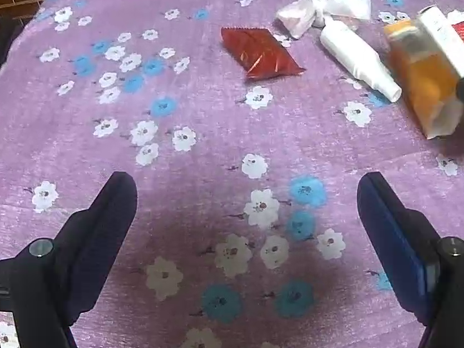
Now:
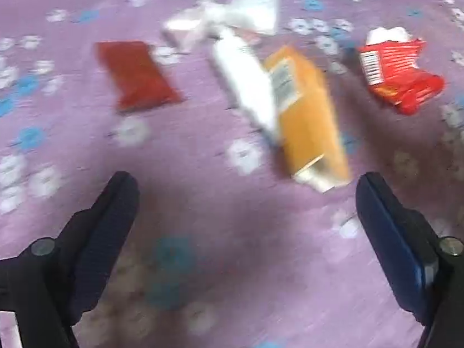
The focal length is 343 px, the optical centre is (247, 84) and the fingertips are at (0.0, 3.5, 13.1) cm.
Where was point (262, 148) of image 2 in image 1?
[373, 107]
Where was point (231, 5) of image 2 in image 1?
out of view
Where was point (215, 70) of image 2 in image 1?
[324, 50]
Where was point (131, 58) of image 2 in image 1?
[253, 39]
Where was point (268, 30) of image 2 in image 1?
[364, 16]
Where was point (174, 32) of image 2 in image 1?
[287, 20]
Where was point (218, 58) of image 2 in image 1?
[325, 41]
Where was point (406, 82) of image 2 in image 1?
out of view
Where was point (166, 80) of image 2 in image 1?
[286, 57]
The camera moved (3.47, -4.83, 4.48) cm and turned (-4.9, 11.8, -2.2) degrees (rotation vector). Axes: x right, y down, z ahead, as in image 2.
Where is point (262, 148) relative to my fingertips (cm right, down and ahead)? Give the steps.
In image 1: (373, 107)
Lens distortion: small
Corrected for the turn = (373, 107) rotated by (4.9, -11.8, 2.2) degrees = (297, 80)
Shift in y = 80 − 148 = -68 px
Pixels from centre = 80 − 84 = -4 px
Depth = (focal length × move down − pixels from centre × move ahead) ÷ shift = (343 × (-4.83) − (-4) × 4.48) ÷ (-68) = (-1656.69 − (-17.92)) ÷ (-68) = -1638.77 ÷ (-68) = 24.1 cm
Right of the camera = (x − centre x) × depth ÷ focal length = (262 − 247) × 24.1 ÷ 343 = 1.1 cm
Down from the camera = (y − centre y) × depth ÷ focal length = (148 − 84) × 24.1 ÷ 343 = 4.5 cm
Offset = (right, down, depth) − fingertips = (1.1, 4.5, 24.1) − (0.0, 3.5, 13.1) = (1.1, 1.0, 11.0) cm
Between the fingers? no
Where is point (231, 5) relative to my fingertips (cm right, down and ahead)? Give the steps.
In image 1: out of view, so can't triangulate
Depth by eye ≈ 29.8 cm
Right of the camera ≈ -1.5 cm
Down from the camera ≈ -7.1 cm
Offset = (right, down, depth) − fingertips = (-1.5, -7.1, 29.8) − (0.0, 3.5, 13.1) = (-1.5, -10.6, 16.7) cm
Between the fingers? no
